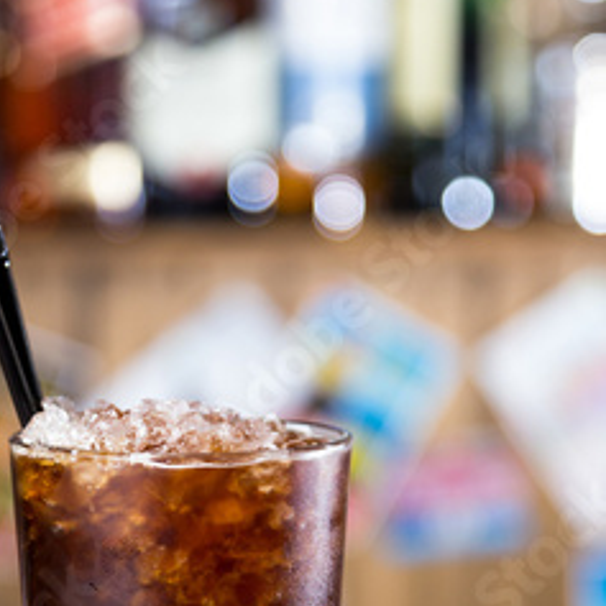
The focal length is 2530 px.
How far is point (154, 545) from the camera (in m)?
0.630
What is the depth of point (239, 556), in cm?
63.3
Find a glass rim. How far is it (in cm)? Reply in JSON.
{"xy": [205, 458], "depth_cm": 62.8}
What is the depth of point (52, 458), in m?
0.636
